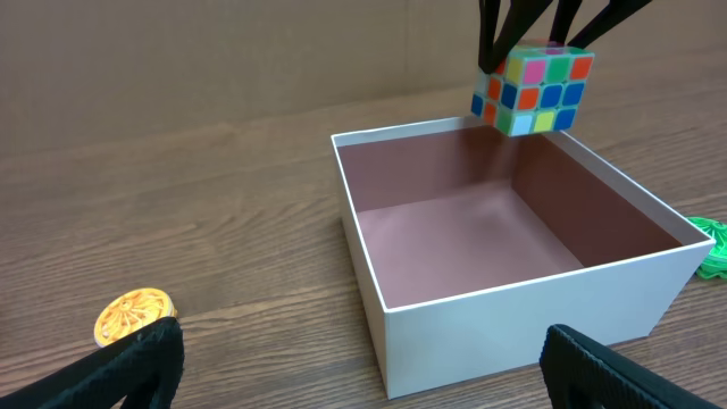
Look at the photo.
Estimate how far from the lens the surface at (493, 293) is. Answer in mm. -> 180mm
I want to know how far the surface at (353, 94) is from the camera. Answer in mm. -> 594mm
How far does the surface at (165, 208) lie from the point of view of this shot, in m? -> 0.403m
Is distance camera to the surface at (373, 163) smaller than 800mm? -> yes
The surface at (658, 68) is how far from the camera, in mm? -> 643mm
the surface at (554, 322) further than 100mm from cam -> yes
